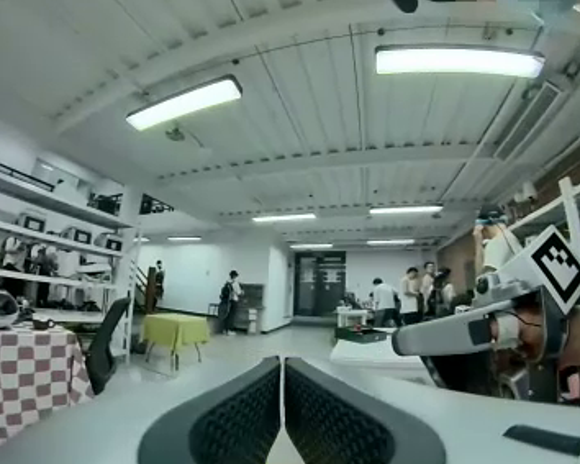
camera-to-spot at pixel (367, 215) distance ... 4.7 meters
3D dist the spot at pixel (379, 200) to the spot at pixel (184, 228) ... 4.2 meters
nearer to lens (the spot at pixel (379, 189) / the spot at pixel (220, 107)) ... The spot at pixel (220, 107)
